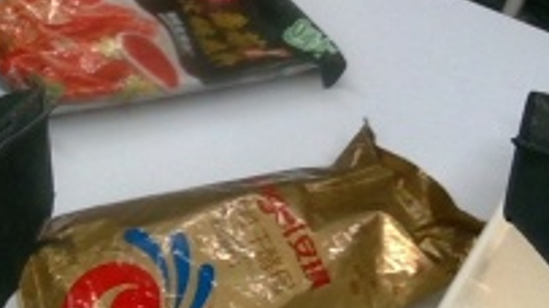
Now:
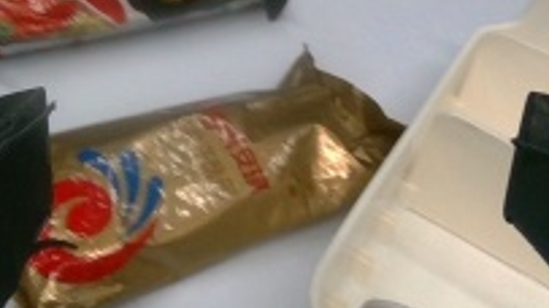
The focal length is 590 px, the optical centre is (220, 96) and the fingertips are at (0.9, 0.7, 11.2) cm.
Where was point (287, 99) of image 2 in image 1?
[348, 181]
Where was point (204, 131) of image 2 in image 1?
[260, 214]
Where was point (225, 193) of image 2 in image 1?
[282, 286]
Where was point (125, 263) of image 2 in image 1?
out of view
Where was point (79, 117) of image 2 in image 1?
[126, 190]
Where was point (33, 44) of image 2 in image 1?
[81, 105]
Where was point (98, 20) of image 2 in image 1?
[149, 83]
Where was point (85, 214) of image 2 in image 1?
[131, 305]
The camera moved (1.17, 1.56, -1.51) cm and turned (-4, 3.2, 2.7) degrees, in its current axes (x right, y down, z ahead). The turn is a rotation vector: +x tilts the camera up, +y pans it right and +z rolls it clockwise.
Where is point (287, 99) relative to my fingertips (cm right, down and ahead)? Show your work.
Match in image 1: (348, 181)
Lens distortion: small
Corrected for the turn = (348, 181) rotated by (4, -3.2, -2.7) degrees = (316, 133)
Shift in y = 133 - 99 = 34 px
Pixels from centre = 133 - 96 = 37 px
Depth = (focal length * move down - pixels from centre * move ahead) / shift = (590 * 1.56 - 37 * (-1.51)) / 34 = (920.4 - (-55.87)) / 34 = 976.27 / 34 = 28.7 cm
Right of the camera = (x - centre x) * depth / focal length = (287 - 220) * 28.7 / 590 = 3.3 cm
Down from the camera = (y - centre y) * depth / focal length = (99 - 96) * 28.7 / 590 = 0.1 cm
From the fingertips = (right, down, depth) - fingertips = (3.3, 0.1, 28.7) - (0.9, 0.7, 11.2) = (2.4, -0.6, 17.5) cm
Between the fingers? no
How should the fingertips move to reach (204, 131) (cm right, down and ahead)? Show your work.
Match in image 1: (260, 214)
Lens distortion: small
Corrected for the turn = (260, 214) rotated by (4, -3.2, -2.7) degrees = (231, 170)
Shift in y = 170 - 131 = 39 px
Pixels from centre = 170 - 96 = 74 px
Depth = (focal length * move down - pixels from centre * move ahead) / shift = (590 * 1.56 - 74 * (-1.51)) / 39 = (920.4 - (-111.74)) / 39 = 1032.14 / 39 = 26.5 cm
Right of the camera = (x - centre x) * depth / focal length = (204 - 220) * 26.5 / 590 = -0.7 cm
Down from the camera = (y - centre y) * depth / focal length = (131 - 96) * 26.5 / 590 = 1.6 cm
From the fingertips = (right, down, depth) - fingertips = (-0.7, 1.6, 26.5) - (0.9, 0.7, 11.2) = (-1.6, 0.9, 15.3) cm
Between the fingers? no
